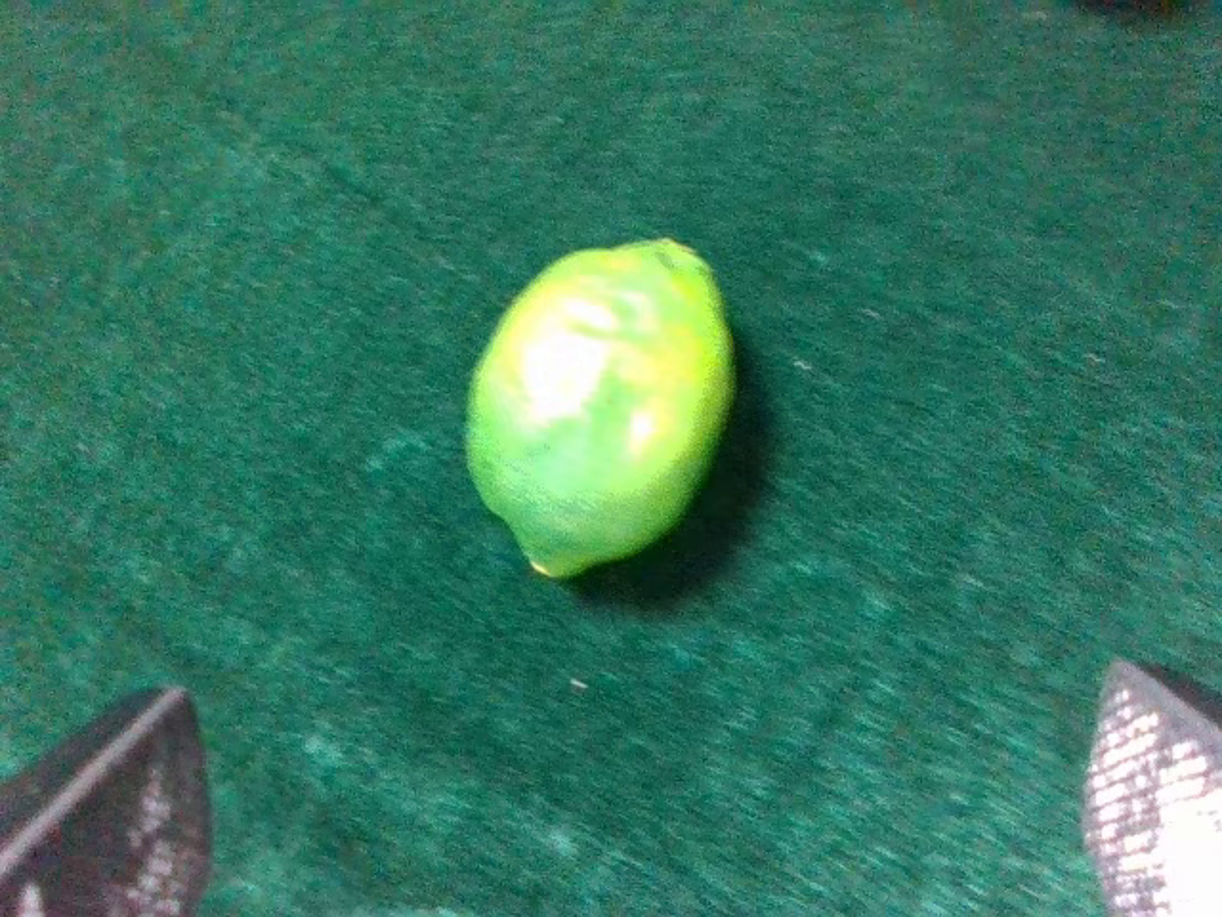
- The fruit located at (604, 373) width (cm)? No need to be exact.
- 7 cm
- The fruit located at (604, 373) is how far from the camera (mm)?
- 264 mm
